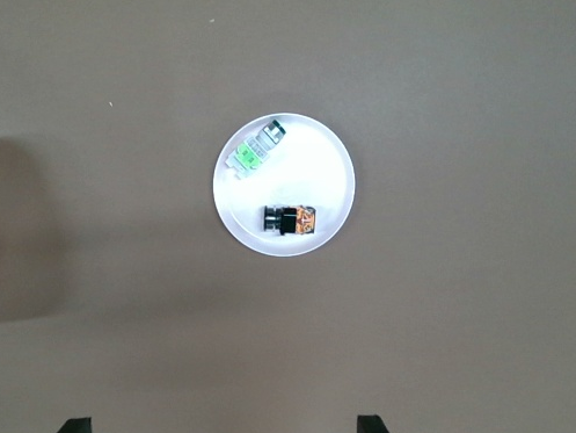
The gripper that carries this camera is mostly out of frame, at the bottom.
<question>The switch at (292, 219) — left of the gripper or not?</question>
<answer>nope</answer>
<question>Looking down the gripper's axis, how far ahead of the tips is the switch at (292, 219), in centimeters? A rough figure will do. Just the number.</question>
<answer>44</answer>
